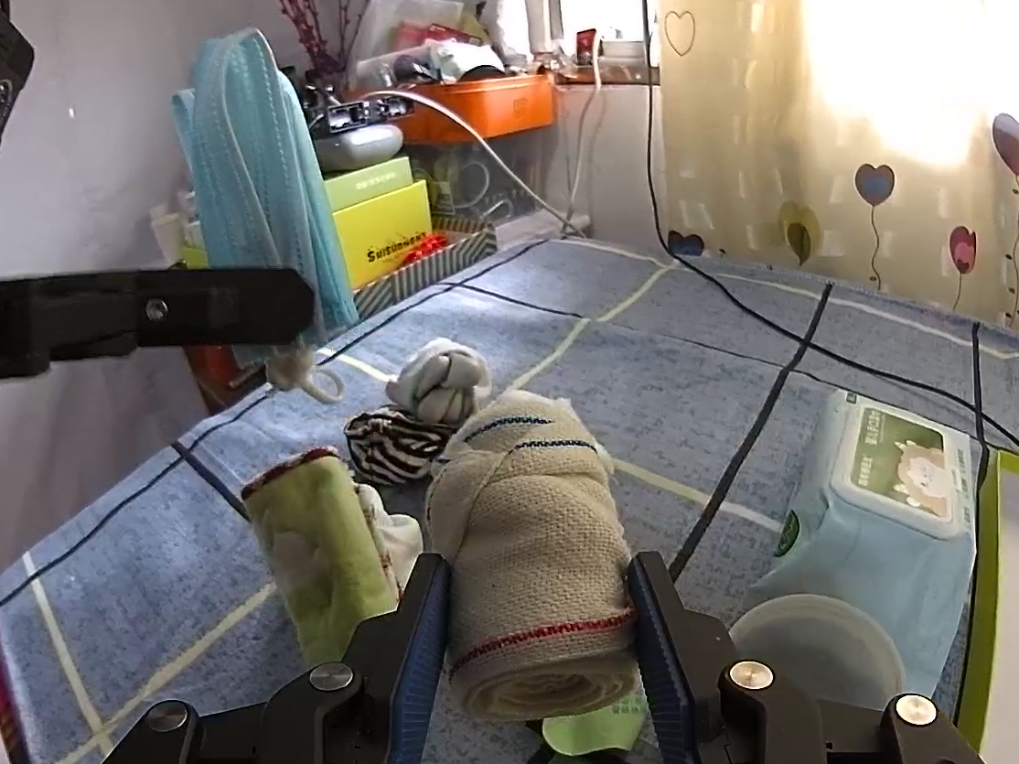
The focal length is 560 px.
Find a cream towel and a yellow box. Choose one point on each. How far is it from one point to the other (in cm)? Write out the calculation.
Cream towel: at (523, 512), depth ≈ 11.6 cm
Yellow box: at (380, 231), depth ≈ 60.8 cm
Offset across the image ≈ 29.6 cm
Depth offset = 60.8 − 11.6 = 49.2 cm
Straight-line distance = √(offset across the image² + depth offset²) = √(29.6² + 49.2²) = 57.4 cm
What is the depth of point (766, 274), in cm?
54.4
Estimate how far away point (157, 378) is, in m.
1.015
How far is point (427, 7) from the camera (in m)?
0.631
